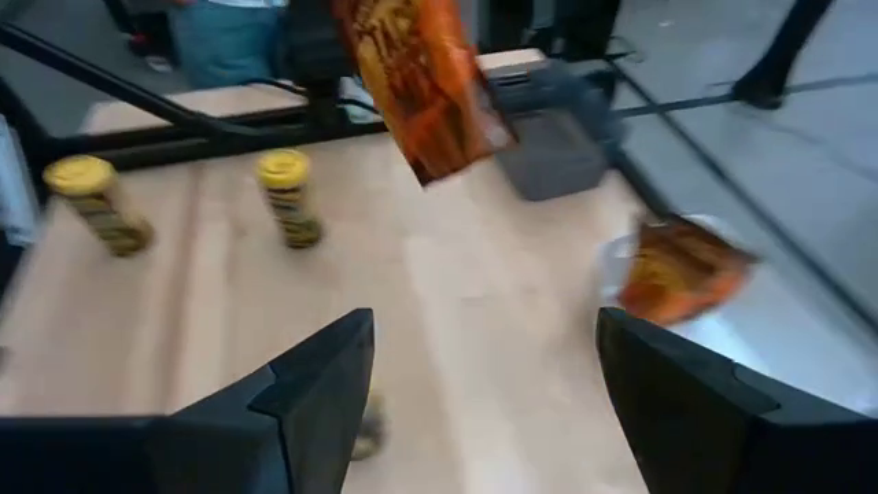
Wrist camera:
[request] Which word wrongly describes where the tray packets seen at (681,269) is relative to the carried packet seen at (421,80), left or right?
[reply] left
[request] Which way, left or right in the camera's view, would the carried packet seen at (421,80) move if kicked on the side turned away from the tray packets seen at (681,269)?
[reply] right
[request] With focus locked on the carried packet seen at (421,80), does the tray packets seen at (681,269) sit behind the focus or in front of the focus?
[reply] behind the focus
